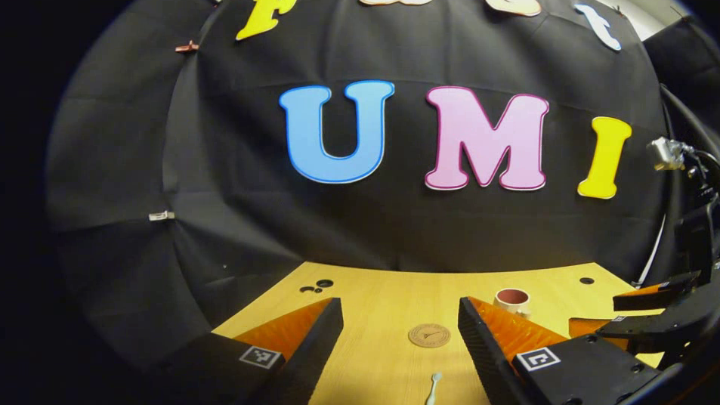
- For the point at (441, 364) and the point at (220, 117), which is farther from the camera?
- the point at (220, 117)
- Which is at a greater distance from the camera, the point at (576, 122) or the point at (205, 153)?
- the point at (205, 153)
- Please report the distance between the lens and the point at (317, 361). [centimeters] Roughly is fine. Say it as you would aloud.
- ten centimetres
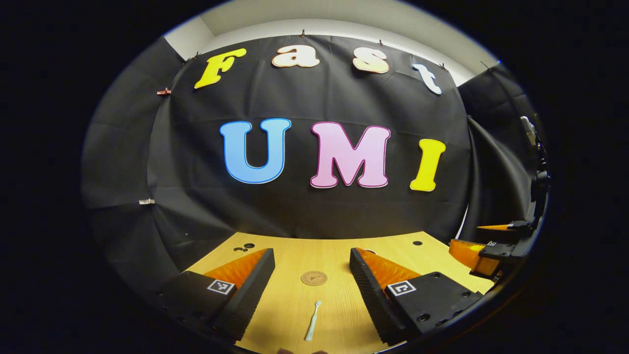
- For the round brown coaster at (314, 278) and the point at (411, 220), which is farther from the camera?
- the point at (411, 220)
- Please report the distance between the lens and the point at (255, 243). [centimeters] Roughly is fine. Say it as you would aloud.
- sixty-nine centimetres
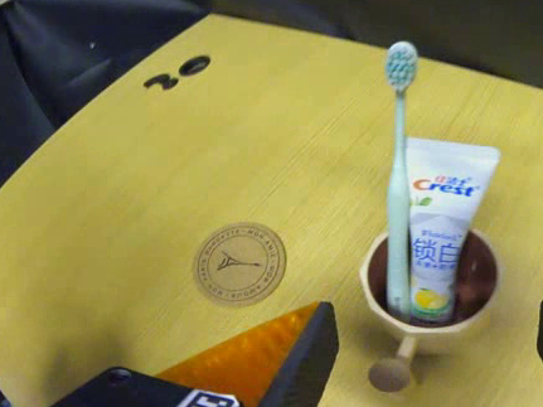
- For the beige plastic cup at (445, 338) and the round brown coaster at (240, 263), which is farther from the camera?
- the round brown coaster
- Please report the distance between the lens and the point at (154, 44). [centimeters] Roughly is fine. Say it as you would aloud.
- seventy-nine centimetres
